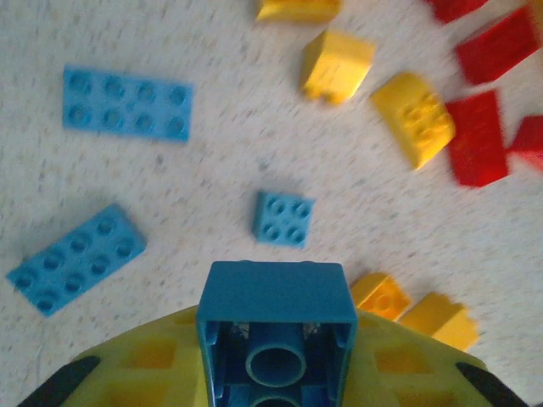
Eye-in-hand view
- Is pixel (174, 49) at less than 400 mm from the camera?
Options: Yes | No
- Yes
- What is the true 3D distance from pixel (497, 177) to pixel (249, 30)?
Options: 111 mm | 201 mm
- 201 mm
- Which of these two is further from the camera: pixel (306, 65), pixel (256, 287)?
Options: pixel (306, 65) | pixel (256, 287)
- pixel (306, 65)
- If I'm looking through this camera, how far away is pixel (497, 177)?
Options: 344 mm | 236 mm | 162 mm
- 236 mm
- Camera-to-pixel (249, 30) range?
Options: 200 mm | 108 mm
- 200 mm
